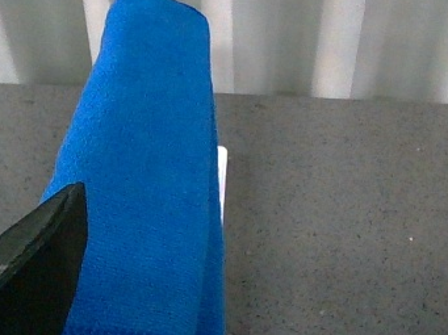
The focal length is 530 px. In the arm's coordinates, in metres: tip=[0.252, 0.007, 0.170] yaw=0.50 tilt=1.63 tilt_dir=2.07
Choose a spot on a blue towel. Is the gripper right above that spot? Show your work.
Blue towel: pixel (139, 143)
Where the gripper would land: below the image
Gap right in the image ≈ -0.069 m
Gap up in the image ≈ 0.178 m
Image right, in the arm's axes = (cos(yaw), sin(yaw)) = (cos(0.50), sin(0.50)) = (0.878, 0.479)
Image up, in the arm's axes = (-sin(yaw), cos(yaw)) = (-0.479, 0.878)
Move = gap right * image right + gap up * image up = -0.069 * (0.878, 0.479) + 0.178 * (-0.479, 0.878) = (-0.146, 0.123) m
New position = tip + move = (0.252, 0.007) + (-0.146, 0.123) = (0.106, 0.130) m
Length of the move = sqrt((-0.146)^2 + 0.123^2) = 0.191 m
Lined up (within 0.02 m)? 0.191 >= 0.02, so no
